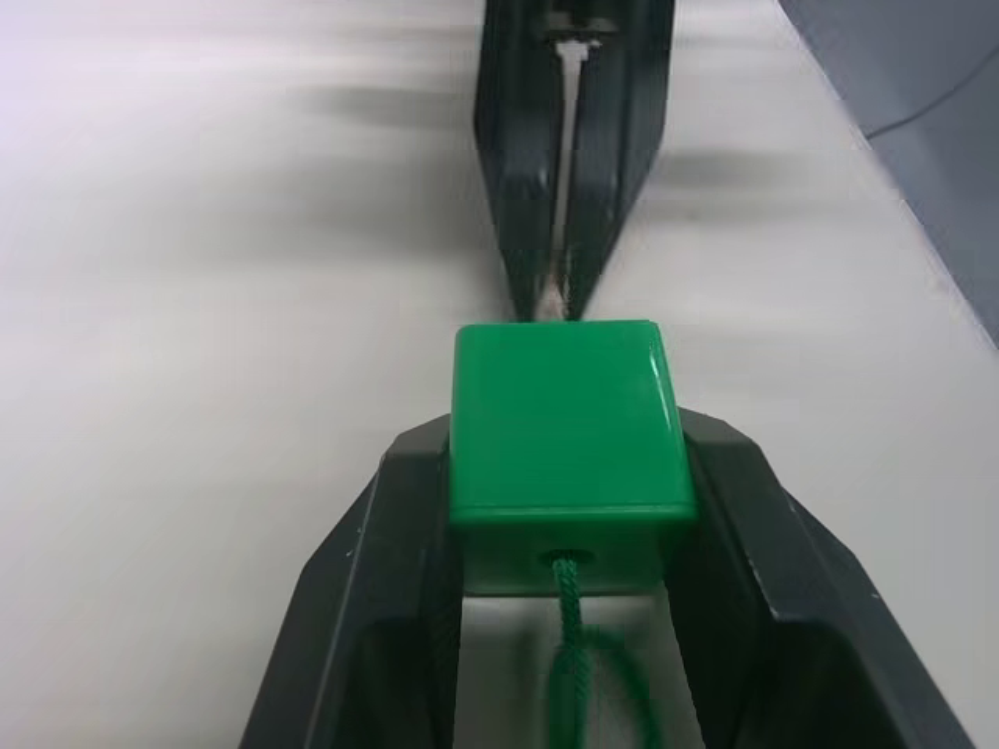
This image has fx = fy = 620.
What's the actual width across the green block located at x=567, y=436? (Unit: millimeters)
28 mm

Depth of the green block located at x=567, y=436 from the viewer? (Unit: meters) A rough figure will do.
0.07 m

